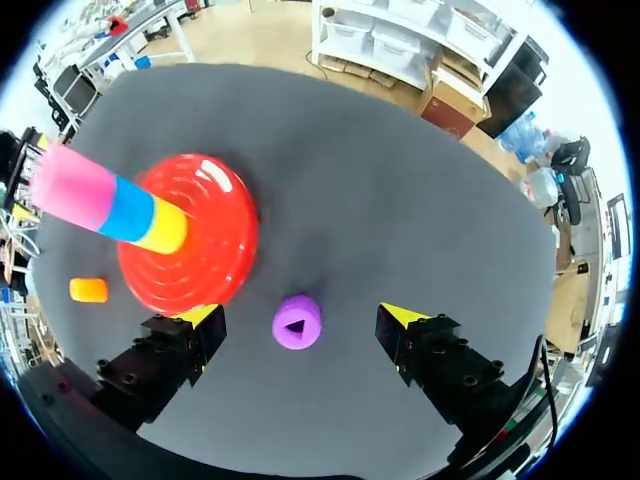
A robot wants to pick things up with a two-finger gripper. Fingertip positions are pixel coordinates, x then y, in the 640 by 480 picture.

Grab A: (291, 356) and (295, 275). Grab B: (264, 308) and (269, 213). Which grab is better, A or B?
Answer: A

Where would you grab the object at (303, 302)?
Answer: [[265, 309], [332, 323]]

